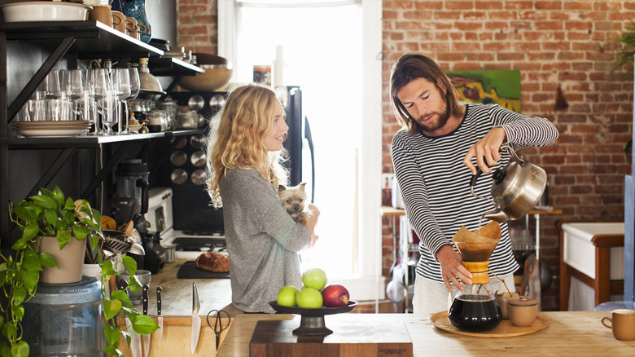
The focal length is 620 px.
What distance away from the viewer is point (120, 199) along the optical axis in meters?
2.47

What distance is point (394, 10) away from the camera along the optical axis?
4504 millimetres

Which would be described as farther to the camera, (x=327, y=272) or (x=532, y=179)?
(x=327, y=272)

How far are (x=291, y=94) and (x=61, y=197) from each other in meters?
2.31

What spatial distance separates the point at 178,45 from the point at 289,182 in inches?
60.7

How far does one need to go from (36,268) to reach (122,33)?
861mm

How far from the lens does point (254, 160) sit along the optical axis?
2195 mm

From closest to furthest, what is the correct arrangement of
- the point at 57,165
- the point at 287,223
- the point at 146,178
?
the point at 57,165, the point at 287,223, the point at 146,178

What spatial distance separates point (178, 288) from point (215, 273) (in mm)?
293

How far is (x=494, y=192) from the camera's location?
5.71 feet

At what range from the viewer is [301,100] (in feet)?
12.1

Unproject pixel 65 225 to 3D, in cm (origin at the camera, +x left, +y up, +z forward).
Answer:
(61, -11, 151)

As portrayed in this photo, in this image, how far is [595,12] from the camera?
14.9ft

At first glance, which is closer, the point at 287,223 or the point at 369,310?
the point at 287,223

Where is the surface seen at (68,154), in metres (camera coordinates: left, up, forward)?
(0.71, 0.07, 1.77)

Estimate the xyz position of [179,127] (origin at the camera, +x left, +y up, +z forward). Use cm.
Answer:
(73, 27, 327)

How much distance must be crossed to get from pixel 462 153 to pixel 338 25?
2723 mm

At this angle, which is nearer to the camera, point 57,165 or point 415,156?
point 57,165

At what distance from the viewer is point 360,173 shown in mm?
4617

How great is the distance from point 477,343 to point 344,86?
10.9 ft

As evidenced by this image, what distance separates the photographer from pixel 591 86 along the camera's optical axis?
4.61 meters

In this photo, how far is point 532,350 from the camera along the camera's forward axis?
59.0 inches

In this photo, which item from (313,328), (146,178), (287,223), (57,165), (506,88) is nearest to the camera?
(313,328)
